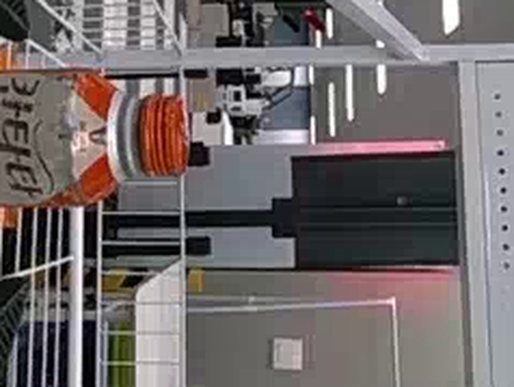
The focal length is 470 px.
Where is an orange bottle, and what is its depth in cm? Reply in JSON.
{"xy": [20, 139], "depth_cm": 19.2}
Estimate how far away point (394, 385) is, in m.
1.89
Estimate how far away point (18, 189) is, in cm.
20.1
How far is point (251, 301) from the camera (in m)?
2.02
